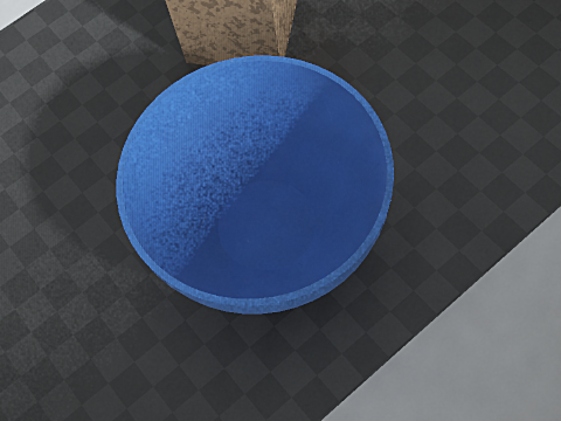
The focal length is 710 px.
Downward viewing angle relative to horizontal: 66°
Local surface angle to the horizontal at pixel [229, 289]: 51°
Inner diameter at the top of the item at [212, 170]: 4 inches
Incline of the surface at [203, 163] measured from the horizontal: 49°
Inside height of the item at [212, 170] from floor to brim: 2 inches
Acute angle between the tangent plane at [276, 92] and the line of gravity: 17°
